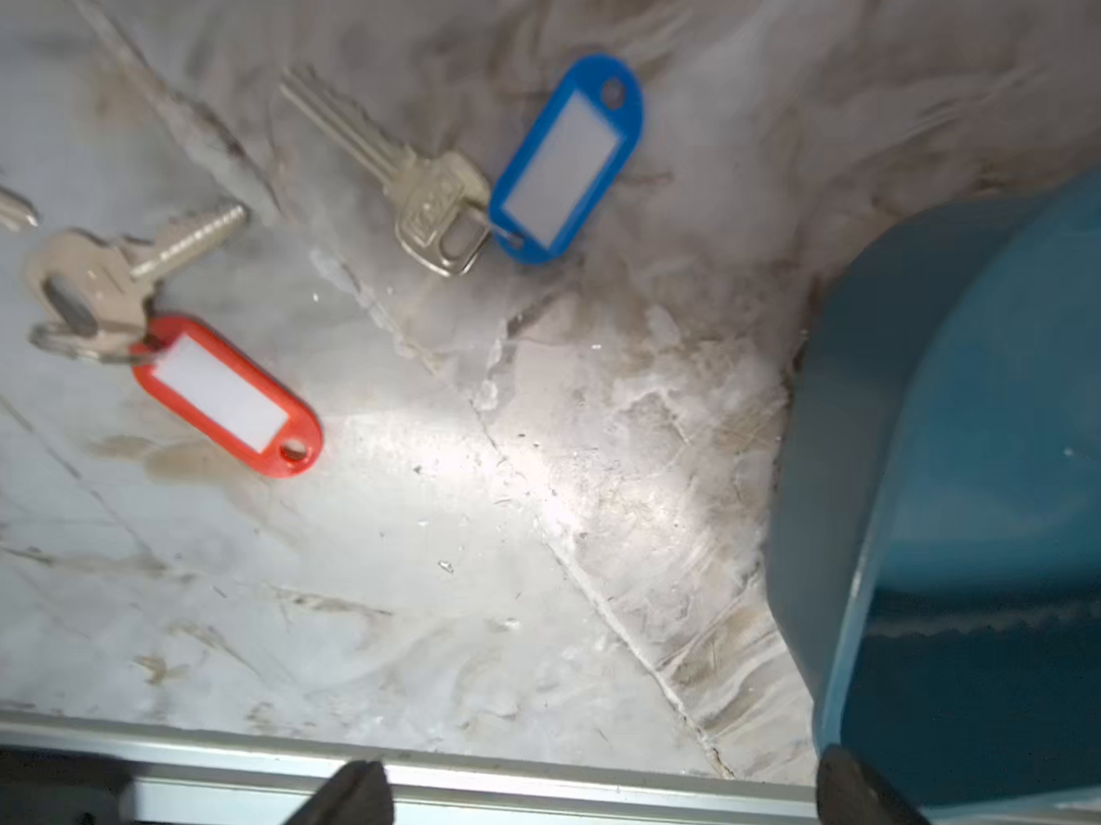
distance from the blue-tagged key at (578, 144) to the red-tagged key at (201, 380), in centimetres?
Approximately 11 cm.
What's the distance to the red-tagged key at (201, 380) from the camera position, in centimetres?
Close to 14 cm.
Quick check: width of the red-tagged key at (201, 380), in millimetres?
23 mm wide.
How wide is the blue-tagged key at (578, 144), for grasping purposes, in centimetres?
roughly 2 cm
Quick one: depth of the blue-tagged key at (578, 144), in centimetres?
About 13 cm from the camera.
